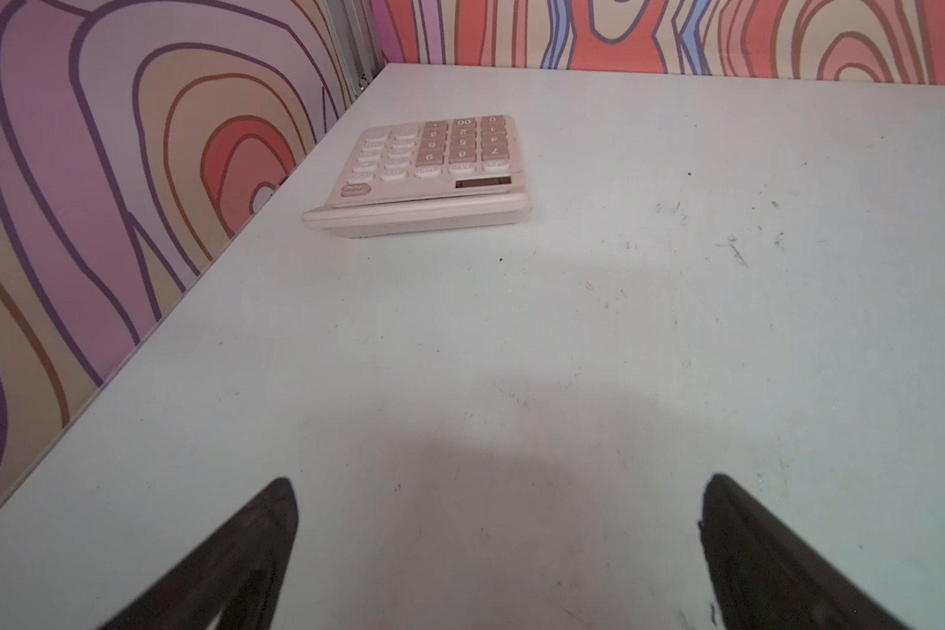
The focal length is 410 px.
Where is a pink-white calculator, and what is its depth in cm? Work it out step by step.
Position in the image: (429, 176)
Edges: (335, 184), (522, 167)
Span in the image = sqrt((522 - 335)^2 + (184 - 167)^2) = 188 px
Actual span: about 11.9 cm
Distance = focal length * actual span / span in the image = 410 * 11.9 / 188 = 26.0 cm
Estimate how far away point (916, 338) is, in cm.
18.8
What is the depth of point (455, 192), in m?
0.240
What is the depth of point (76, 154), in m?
0.233
